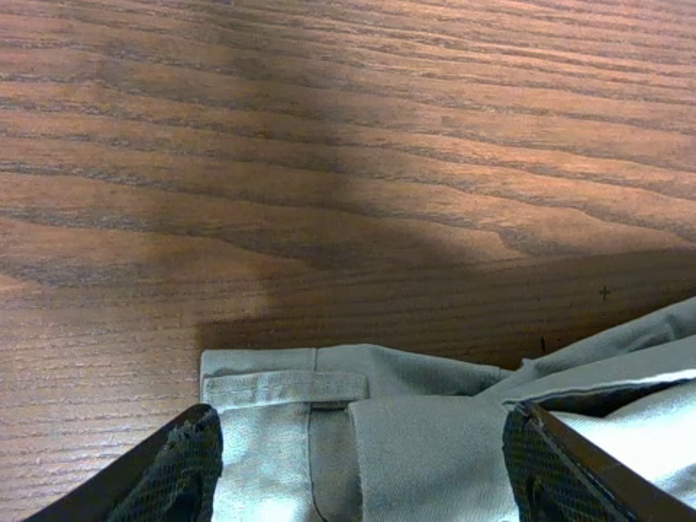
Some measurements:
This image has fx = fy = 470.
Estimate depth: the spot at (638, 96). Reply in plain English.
It's 21.6 cm away.
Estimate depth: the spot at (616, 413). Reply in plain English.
It's 15.5 cm away.
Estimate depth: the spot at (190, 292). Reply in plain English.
It's 16.3 cm away.
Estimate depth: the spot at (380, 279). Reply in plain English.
It's 17.8 cm away.
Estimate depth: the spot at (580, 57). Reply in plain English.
It's 21.1 cm away.
